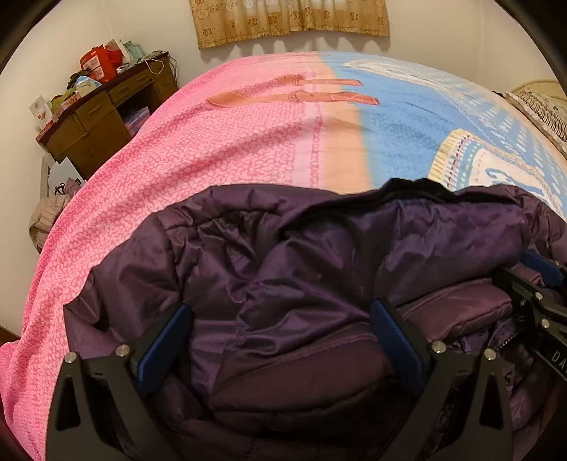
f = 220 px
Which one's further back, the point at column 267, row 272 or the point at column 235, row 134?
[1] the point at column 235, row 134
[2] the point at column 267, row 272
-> 1
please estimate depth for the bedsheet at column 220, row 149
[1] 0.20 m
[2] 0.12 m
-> 1
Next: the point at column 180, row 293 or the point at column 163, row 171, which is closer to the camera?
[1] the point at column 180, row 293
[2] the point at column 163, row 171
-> 1
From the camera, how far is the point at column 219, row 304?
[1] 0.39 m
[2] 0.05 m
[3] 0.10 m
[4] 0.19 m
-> 3
